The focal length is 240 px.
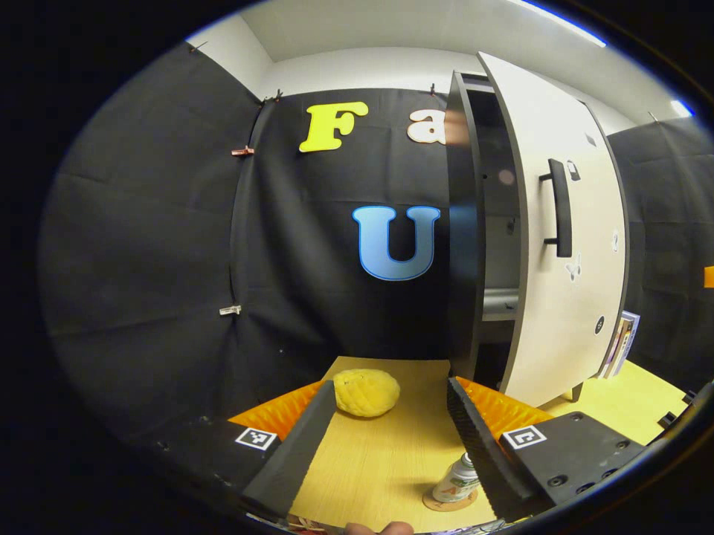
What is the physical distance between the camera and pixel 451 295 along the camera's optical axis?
60.1cm

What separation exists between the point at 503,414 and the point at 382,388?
0.48 meters

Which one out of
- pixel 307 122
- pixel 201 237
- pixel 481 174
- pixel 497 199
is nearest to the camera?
pixel 481 174

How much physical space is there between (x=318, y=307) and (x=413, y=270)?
38.7cm

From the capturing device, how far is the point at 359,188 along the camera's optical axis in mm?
846

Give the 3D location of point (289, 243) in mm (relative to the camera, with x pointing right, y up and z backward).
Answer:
(-261, 104, -887)

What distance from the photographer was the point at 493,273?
23.24 inches

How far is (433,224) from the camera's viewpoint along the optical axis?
0.81 m

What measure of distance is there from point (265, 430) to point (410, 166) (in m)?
0.94

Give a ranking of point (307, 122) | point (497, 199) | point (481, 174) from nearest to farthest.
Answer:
point (481, 174)
point (497, 199)
point (307, 122)

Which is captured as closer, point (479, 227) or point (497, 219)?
point (479, 227)

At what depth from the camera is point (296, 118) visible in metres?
0.89

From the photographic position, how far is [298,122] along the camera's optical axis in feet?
2.90

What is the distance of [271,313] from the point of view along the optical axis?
90.8cm

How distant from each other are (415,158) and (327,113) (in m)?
0.49

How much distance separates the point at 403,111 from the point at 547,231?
944 mm

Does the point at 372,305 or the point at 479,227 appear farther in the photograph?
the point at 372,305

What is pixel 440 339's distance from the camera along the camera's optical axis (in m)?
0.82

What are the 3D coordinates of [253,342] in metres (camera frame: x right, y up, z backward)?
(-0.454, -0.358, -0.915)

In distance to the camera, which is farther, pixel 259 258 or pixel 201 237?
pixel 259 258

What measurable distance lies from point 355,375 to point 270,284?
1.799 feet

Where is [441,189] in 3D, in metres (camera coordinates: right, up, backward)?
(0.306, 0.332, -0.802)

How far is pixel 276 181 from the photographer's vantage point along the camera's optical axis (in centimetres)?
89.0
